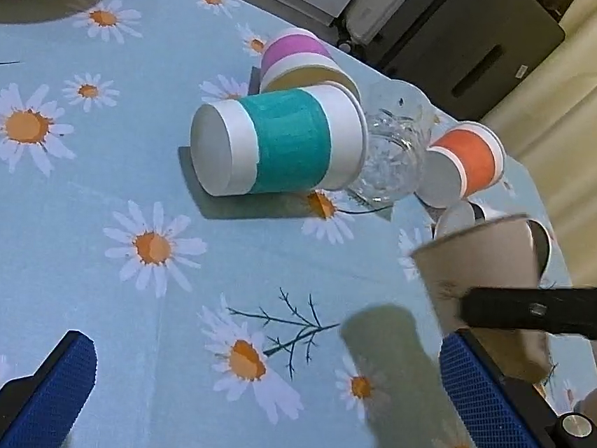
- Would swinging the camera right bring the orange cup located at column 465, row 162 closer to the middle of the image?
= yes
- To set a cup at the far left of the pair in the image, next to which object should it go, the orange cup located at column 465, row 162 or the teal-banded cup located at column 297, row 139?
= the teal-banded cup
